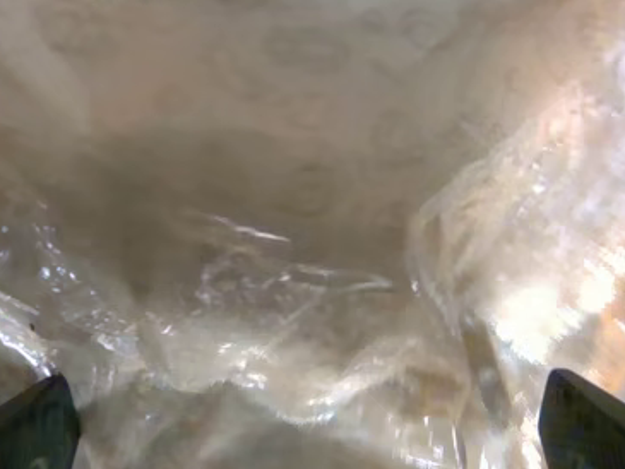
Give me the range from the camera to pixel (584, 71). 107 mm
Pixel (526, 223) from pixel (589, 243), distance? 17 mm
Give the depth of pixel (526, 223) relative to the camera. 111 mm
When you look at this picture and think about how far things are from the camera, which would you say is nearer, pixel (564, 411) or pixel (589, 243)? Pixel (564, 411)
Depth comparison between pixel (588, 293) and pixel (2, 463): which is farther? Pixel (588, 293)
Pixel (512, 312) — depth? 116 mm
